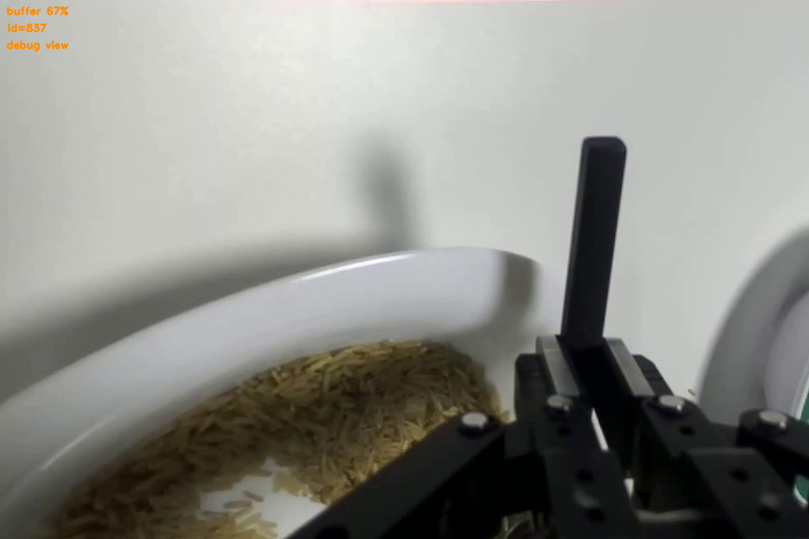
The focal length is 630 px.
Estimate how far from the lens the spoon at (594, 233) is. 15.6 centimetres
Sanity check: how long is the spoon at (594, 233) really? 5.3 centimetres
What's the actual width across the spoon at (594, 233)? 1.1 centimetres
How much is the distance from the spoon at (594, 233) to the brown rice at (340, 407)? 9.1 centimetres
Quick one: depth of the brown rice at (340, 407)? 18.8 centimetres
